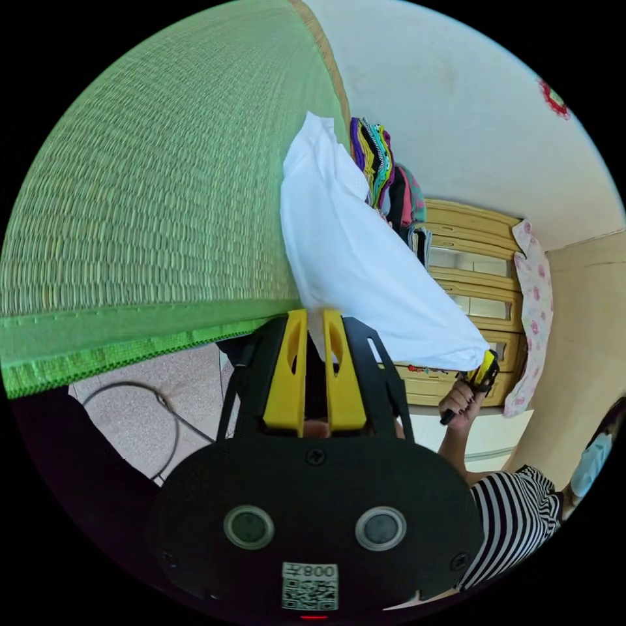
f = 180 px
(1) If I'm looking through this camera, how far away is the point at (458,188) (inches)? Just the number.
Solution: 35.8
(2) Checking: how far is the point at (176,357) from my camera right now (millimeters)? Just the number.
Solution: 531
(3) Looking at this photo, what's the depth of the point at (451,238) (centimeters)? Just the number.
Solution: 110.9
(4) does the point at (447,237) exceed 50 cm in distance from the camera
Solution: Yes.
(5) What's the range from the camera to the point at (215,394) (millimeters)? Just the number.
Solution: 712
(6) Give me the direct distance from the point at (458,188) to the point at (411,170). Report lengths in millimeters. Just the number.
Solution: 434
